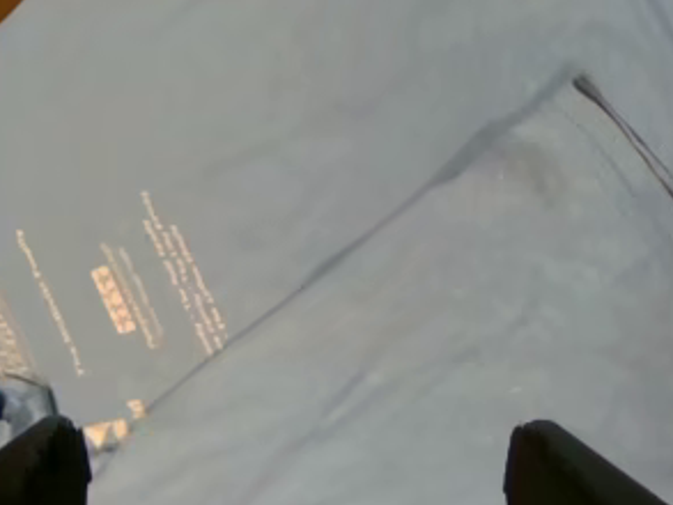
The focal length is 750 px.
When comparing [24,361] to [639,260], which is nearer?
[639,260]

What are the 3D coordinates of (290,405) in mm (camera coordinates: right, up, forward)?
(-22, -72, 362)

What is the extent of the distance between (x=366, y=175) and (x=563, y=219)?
3.19 inches

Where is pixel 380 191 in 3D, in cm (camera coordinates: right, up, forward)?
(1.7, 2.5, 30.4)

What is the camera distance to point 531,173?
265 mm

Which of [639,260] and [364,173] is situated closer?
[639,260]

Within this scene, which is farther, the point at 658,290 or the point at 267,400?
the point at 267,400

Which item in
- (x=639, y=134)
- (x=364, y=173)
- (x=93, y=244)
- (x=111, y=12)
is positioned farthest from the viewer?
(x=93, y=244)

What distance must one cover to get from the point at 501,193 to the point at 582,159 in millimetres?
32

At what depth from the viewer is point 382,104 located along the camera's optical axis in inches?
11.52

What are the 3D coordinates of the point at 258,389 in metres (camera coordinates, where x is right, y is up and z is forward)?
(-0.039, -0.066, 0.372)

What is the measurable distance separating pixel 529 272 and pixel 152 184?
0.648 feet

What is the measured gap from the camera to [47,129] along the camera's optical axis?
0.415m

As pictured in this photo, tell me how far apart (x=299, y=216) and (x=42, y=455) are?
25.2 centimetres

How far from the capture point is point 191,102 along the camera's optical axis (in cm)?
34.8

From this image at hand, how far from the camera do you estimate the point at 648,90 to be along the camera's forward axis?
0.238 m

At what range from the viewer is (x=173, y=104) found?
355 millimetres

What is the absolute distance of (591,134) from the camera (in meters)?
0.250

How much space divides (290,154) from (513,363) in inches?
4.94

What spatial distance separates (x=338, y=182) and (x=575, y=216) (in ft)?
0.321

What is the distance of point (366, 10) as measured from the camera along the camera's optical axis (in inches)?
11.24

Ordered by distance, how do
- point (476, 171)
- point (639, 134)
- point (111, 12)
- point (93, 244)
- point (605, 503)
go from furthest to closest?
point (93, 244) → point (111, 12) → point (476, 171) → point (639, 134) → point (605, 503)

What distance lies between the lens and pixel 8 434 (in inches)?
19.98
